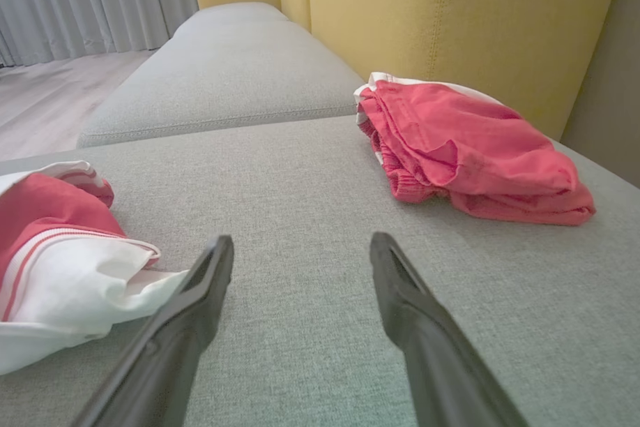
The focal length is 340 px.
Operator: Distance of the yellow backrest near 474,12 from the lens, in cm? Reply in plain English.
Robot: About 47.8 cm from the camera.
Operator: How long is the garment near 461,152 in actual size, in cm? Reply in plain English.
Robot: Approximately 17.6 cm.
